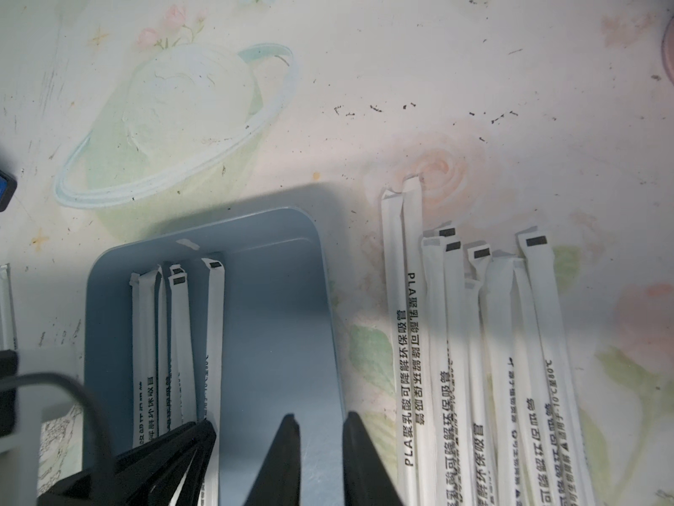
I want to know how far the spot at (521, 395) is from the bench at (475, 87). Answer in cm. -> about 20.1 centimetres
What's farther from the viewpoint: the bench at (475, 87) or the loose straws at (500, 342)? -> the bench
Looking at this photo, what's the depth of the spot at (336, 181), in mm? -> about 228 millimetres
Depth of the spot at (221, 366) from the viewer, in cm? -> about 21.4 centimetres
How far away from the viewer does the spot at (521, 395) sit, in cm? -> about 18.1 centimetres
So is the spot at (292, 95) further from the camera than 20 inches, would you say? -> no
